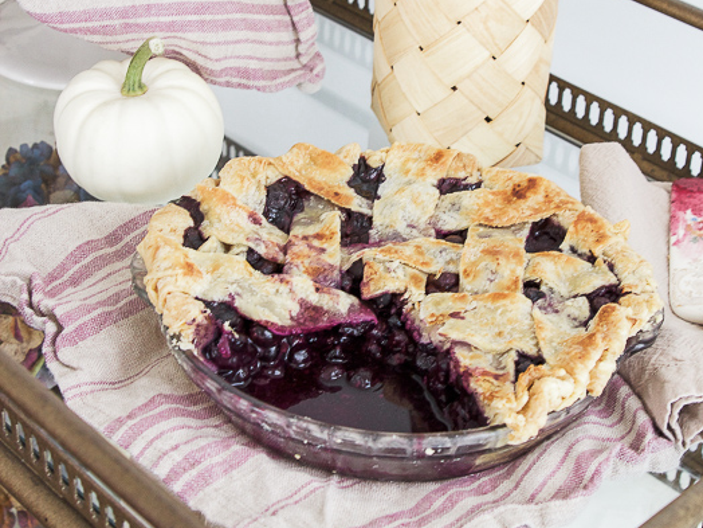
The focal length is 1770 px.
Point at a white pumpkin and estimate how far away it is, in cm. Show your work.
Location: (138, 128)
Endpoints: (54, 130), (223, 124)
Apparent span = √((223 − 54)² + (130 − 124)²) = 169 px
True span ≈ 9.6 cm
Distance from the camera = focal length × true span / apparent span = 1770 × 9.6 / 169 = 100.5 cm
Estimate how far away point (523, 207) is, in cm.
89.4
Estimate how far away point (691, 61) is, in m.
1.195
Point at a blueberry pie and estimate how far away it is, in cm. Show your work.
Location: (397, 289)
Endpoints: (144, 261), (659, 317)
Apparent span = √((659 − 144)² + (317 − 261)²) = 518 px
True span ≈ 24.8 cm
Distance from the camera = focal length × true span / apparent span = 1770 × 24.8 / 518 = 84.7 cm
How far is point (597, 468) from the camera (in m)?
0.831
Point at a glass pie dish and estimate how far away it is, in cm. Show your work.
Location: (353, 440)
Endpoints: (176, 359), (530, 452)
Apparent span = √((530 − 176)² + (452 − 359)²) = 366 px
True span ≈ 16.4 cm
Distance from the camera = focal length × true span / apparent span = 1770 × 16.4 / 366 = 79.3 cm
